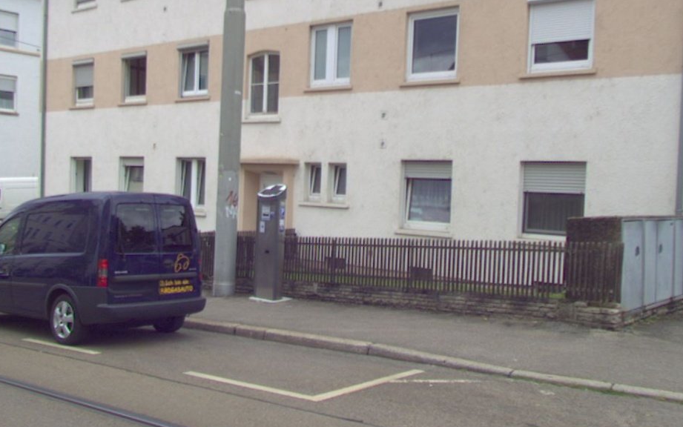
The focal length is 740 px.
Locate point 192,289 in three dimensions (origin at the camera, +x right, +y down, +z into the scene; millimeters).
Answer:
(-1824, 898, 8928)

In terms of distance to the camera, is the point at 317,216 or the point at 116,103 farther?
the point at 116,103

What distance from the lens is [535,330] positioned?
878cm

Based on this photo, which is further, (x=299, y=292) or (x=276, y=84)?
(x=276, y=84)

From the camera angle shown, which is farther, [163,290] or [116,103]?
[116,103]

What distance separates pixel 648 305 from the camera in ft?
30.9

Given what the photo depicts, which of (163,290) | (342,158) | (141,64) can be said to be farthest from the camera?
(141,64)

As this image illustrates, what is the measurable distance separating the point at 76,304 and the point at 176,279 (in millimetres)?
1162

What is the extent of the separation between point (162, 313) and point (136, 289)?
43cm

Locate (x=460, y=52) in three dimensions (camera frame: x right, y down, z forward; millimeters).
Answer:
(2226, -2984, 14211)

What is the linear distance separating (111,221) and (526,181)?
26.5 ft

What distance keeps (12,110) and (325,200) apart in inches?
1074

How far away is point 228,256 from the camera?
1182 cm

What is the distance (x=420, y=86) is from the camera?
14.7 metres

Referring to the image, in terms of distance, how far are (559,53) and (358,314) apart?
7.71 metres

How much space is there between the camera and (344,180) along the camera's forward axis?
16607 millimetres

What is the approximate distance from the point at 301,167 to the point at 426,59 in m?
3.57

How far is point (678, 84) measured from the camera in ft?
39.1

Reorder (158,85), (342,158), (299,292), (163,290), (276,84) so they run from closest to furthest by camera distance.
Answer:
1. (163,290)
2. (299,292)
3. (342,158)
4. (276,84)
5. (158,85)

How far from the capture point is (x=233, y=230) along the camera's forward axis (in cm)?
1188

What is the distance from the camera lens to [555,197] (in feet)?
43.7

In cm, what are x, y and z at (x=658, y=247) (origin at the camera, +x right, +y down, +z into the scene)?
(406, 43, 982)

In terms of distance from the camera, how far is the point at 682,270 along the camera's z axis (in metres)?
10.6
